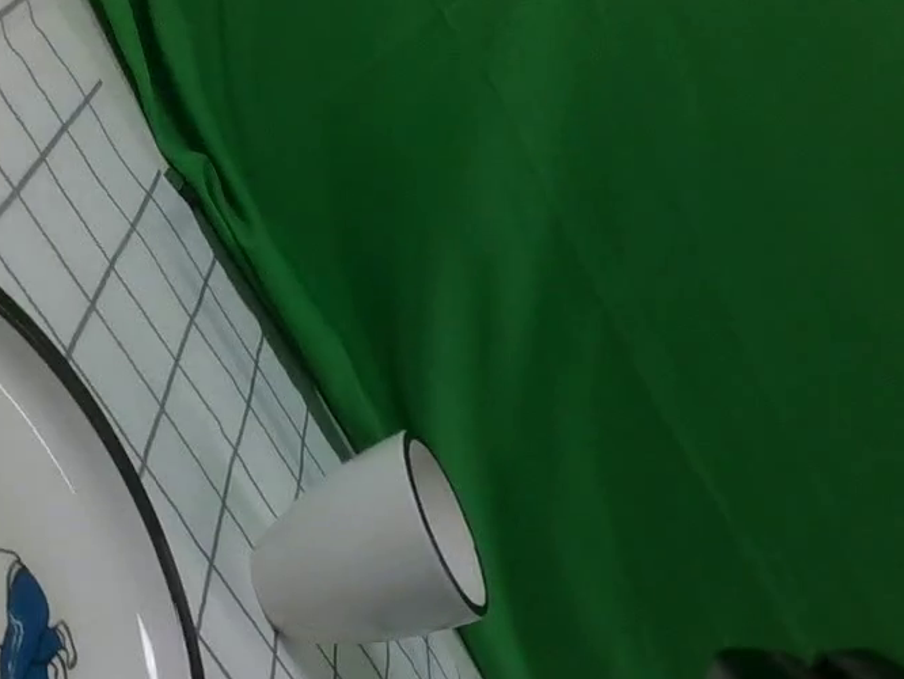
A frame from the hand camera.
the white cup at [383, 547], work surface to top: 0.075 meters
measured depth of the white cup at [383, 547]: 0.440 meters
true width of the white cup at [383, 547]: 0.065 meters
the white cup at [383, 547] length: 0.092 meters
